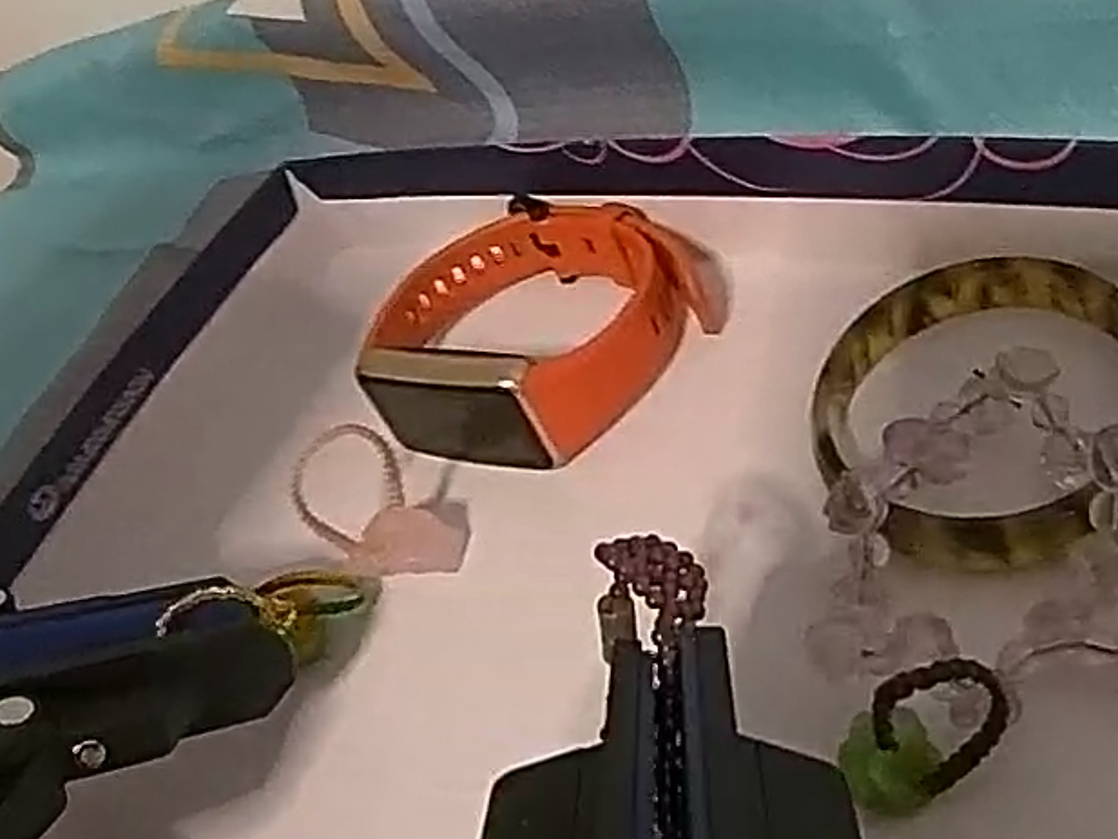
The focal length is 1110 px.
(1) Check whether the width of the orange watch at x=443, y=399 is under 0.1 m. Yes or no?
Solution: Yes.
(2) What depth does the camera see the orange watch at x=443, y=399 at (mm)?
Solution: 206
